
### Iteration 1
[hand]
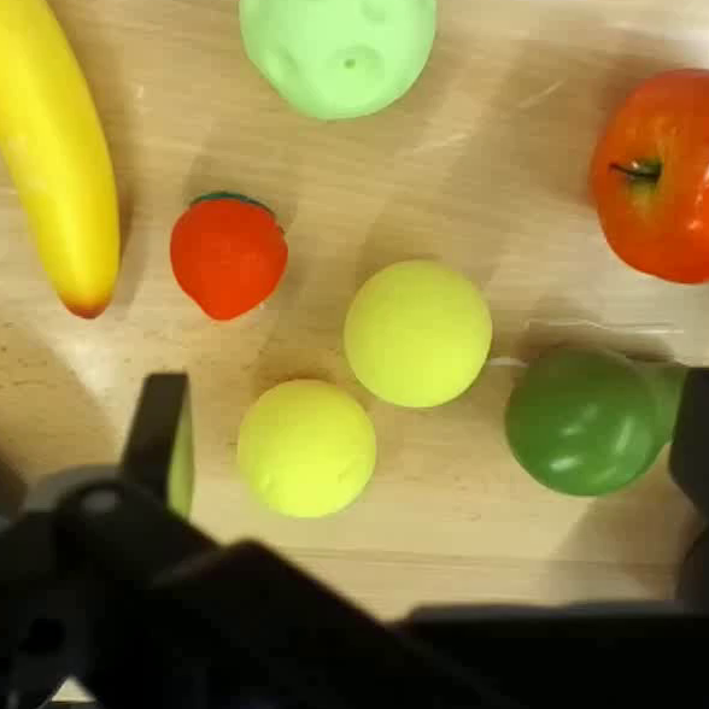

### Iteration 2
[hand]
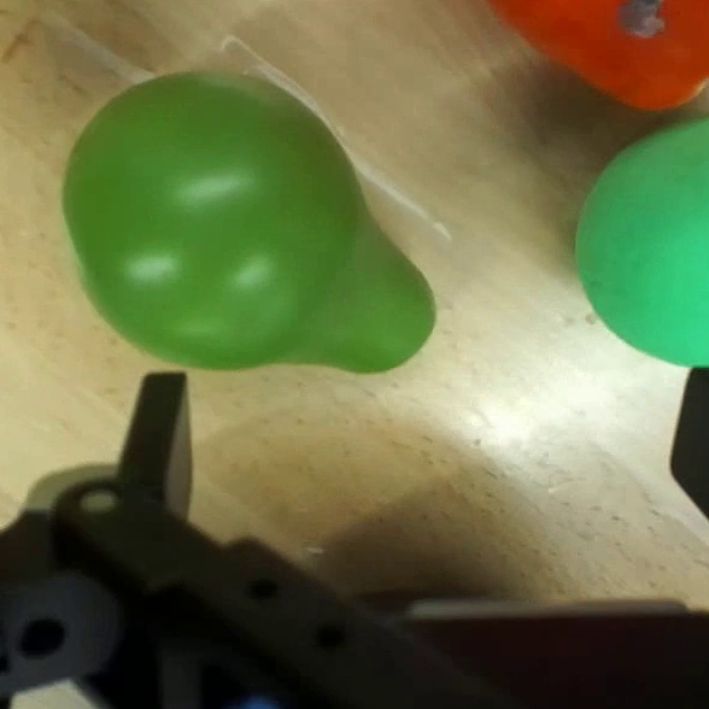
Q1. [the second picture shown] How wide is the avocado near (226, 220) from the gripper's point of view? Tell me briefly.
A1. Around 2.8 inches across.

